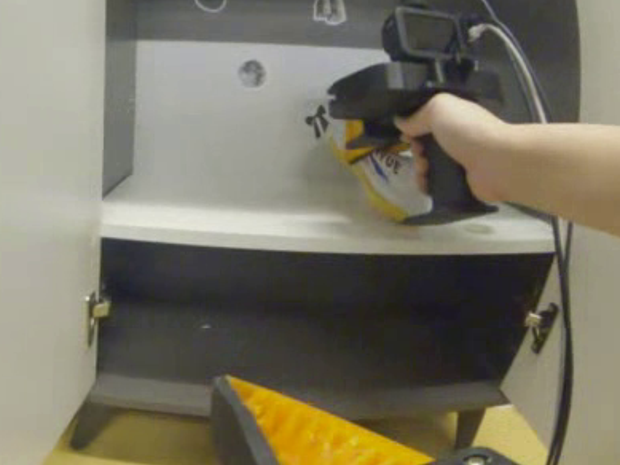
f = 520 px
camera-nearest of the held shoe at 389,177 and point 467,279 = the held shoe at 389,177
